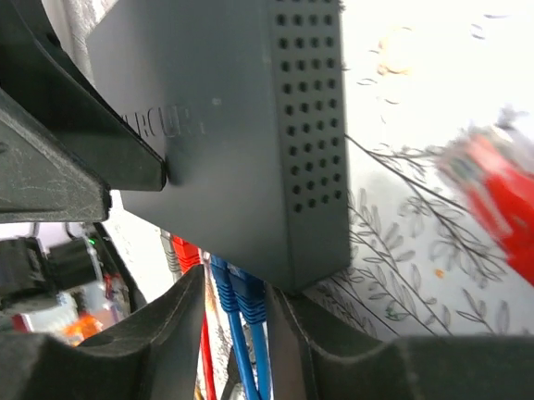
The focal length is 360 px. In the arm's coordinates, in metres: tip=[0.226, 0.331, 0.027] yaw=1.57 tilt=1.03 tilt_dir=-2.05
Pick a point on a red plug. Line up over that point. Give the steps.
Red plug: pixel (184, 252)
Going straight down, the gripper lands at: (234, 273)
Offset right in the picture ≈ -0.046 m
Offset up in the picture ≈ -0.013 m (measured in the arm's xy plane; from this camera angle, the point appears above the landing spot)
Picture right, in the arm's axes = (cos(yaw), sin(yaw)) = (cos(1.57), sin(1.57)) = (0.001, 1.000)
Picture up, in the arm's axes = (-sin(yaw), cos(yaw)) = (-1.000, 0.001)
Move = offset right × picture right + offset up × picture up = -0.046 × (0.001, 1.000) + (-0.013) × (-1.000, 0.001) = (0.013, -0.046) m
Target = tip + move = (0.226, 0.331) + (0.013, -0.046) = (0.239, 0.285) m
Length of the move = √(0.013² + (-0.046)²) = 0.048 m
Lined up before the move (within 0.02 m)? 0.048 ≥ 0.02, so no
